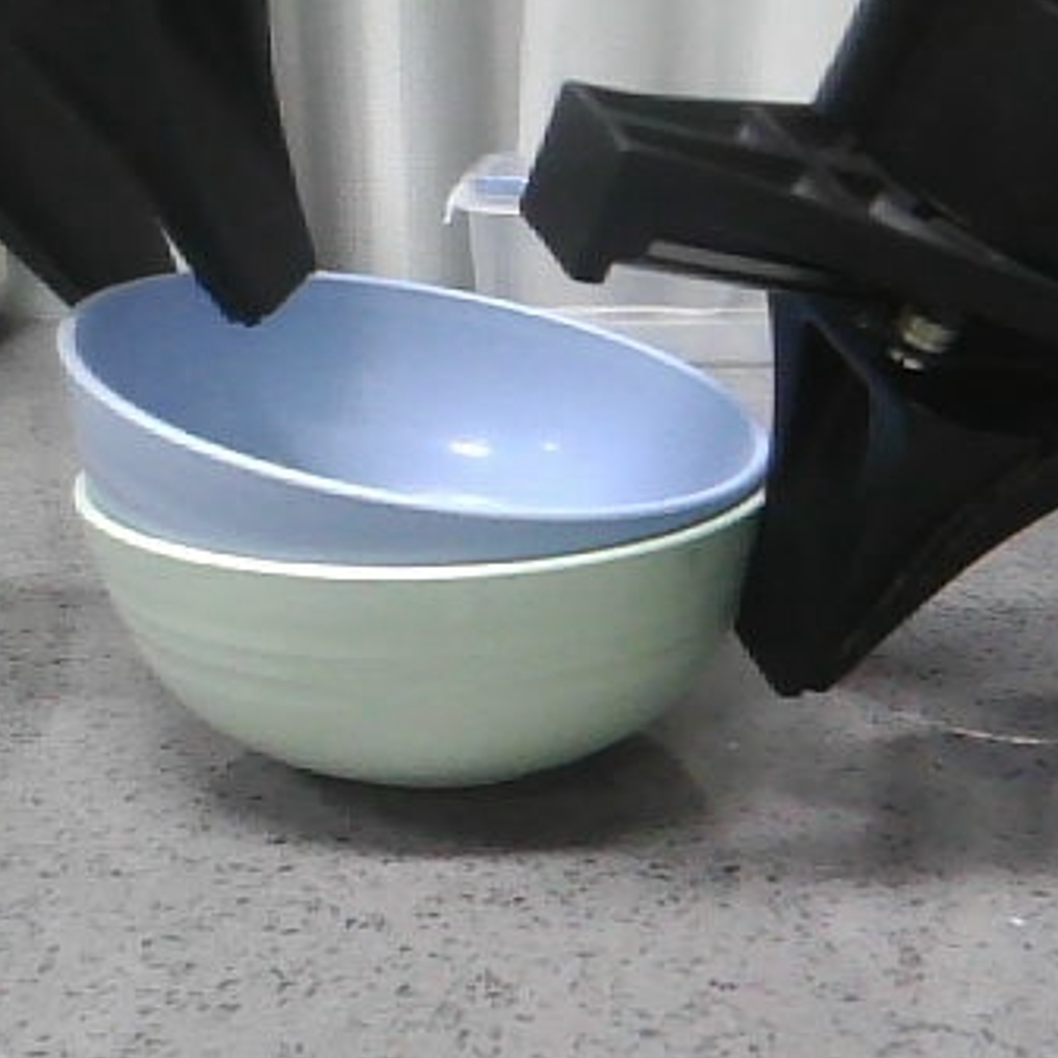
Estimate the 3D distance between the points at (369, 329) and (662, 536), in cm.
12.8
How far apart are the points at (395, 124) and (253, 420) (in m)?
0.452
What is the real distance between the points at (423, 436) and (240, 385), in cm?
4.3
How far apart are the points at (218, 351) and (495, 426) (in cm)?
6.5
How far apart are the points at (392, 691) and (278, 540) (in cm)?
3.0
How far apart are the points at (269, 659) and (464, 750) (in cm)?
3.6
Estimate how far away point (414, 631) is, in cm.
24.5
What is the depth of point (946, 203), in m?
0.217
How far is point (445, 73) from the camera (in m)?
0.750
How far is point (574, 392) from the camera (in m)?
0.353
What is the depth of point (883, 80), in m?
0.228
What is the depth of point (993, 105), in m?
0.210
